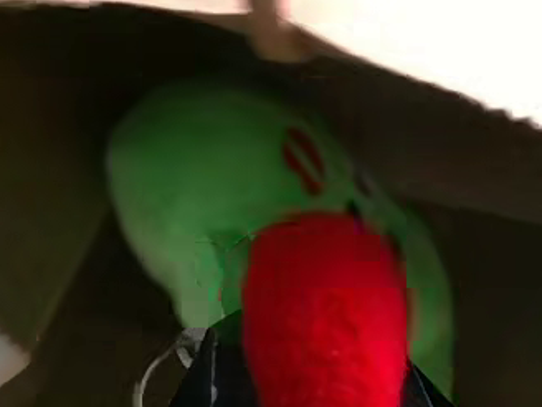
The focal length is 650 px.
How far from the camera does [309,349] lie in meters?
0.06

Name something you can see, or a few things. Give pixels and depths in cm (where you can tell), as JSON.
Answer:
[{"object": "green toy", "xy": [215, 194]}, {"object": "chili", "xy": [323, 361], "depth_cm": 6.2}]

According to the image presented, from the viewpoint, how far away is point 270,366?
6.4 cm

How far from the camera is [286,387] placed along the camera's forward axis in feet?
0.20

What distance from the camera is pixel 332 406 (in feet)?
0.20

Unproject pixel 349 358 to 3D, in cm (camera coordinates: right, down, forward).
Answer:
(0.8, 1.5, 6.3)

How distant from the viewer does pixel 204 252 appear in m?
0.12

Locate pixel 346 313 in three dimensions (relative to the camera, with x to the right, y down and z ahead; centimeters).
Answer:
(0.7, 1.1, 6.5)

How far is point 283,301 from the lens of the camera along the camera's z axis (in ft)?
0.22

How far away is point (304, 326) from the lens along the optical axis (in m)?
0.06

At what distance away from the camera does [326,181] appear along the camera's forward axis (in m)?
0.12
